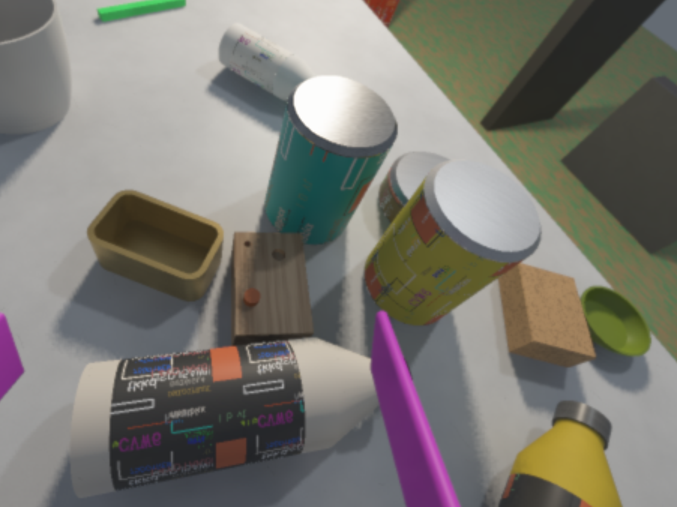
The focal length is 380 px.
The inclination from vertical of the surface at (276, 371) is 75°.
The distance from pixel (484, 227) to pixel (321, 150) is 10.0 centimetres.
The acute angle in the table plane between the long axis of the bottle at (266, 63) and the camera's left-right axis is 28°.
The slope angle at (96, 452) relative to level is 30°.
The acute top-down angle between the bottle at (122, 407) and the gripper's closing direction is 10°.
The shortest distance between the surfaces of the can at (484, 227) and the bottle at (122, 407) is 3.7 centimetres.
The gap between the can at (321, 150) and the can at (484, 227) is 2.8 centimetres.
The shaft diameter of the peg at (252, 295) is 1.0 centimetres.
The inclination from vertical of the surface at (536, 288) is 90°.
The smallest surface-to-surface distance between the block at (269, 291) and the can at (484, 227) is 5.4 centimetres.
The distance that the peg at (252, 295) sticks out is 0.6 centimetres.
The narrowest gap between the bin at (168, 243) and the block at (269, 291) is 0.7 centimetres.
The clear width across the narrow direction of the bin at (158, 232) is 3.9 centimetres.
